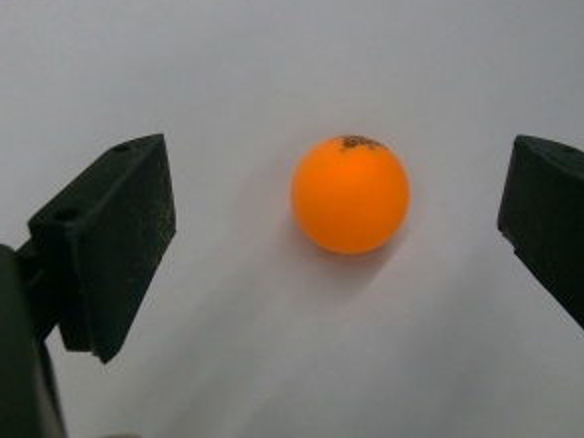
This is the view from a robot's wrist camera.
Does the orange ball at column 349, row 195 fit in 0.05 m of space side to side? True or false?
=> True
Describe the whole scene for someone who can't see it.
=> A bright orange ball with a dark smudge near its top rests on a plain, pale grey surface. Two black gripper jaws reach in from the left and right edges, one on either side of the ball. Soft shadows fall across the surface below.
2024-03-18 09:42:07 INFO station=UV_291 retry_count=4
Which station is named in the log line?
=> The station named in the log line is UV_291.
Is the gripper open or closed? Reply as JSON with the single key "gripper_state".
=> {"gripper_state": "open"}
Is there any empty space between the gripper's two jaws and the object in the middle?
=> Yes, on both sides.
